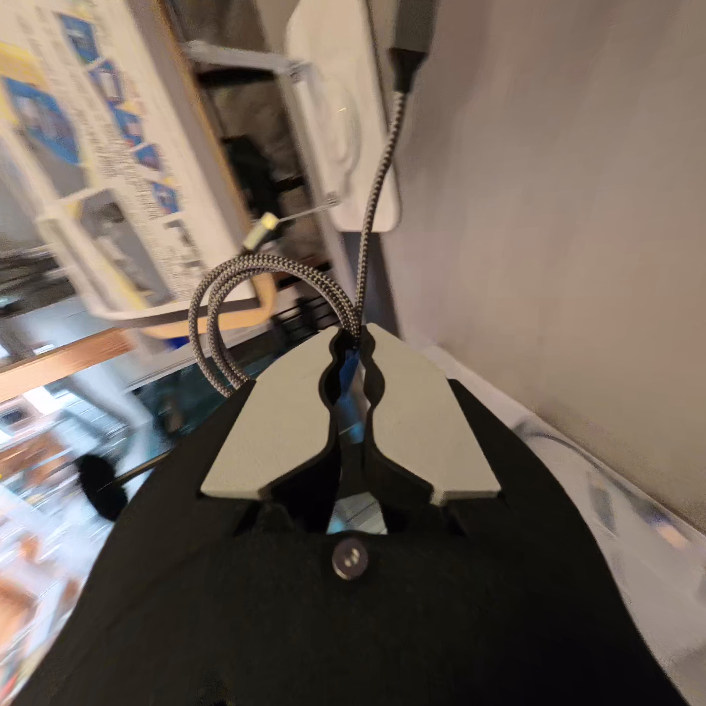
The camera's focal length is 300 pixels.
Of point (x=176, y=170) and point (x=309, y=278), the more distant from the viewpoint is point (x=176, y=170).
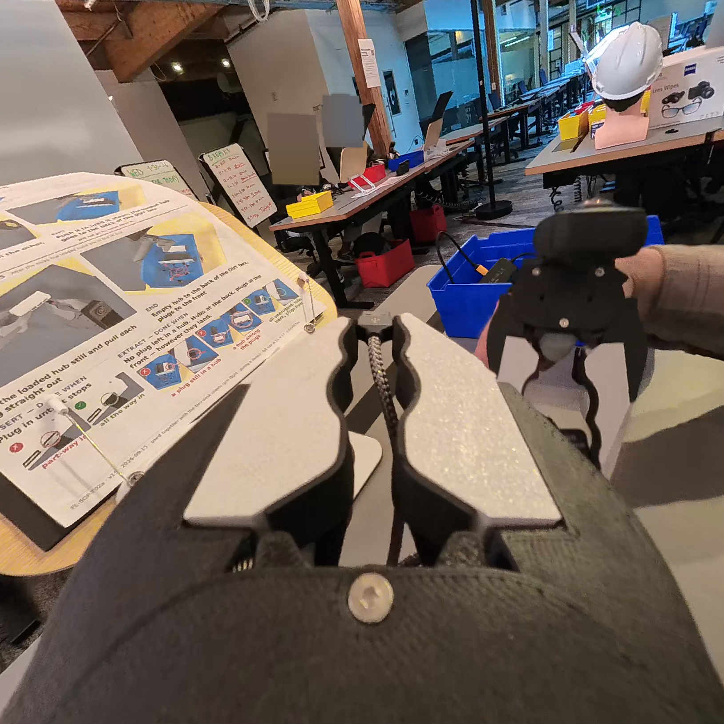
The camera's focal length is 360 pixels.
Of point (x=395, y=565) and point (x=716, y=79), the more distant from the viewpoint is point (x=716, y=79).
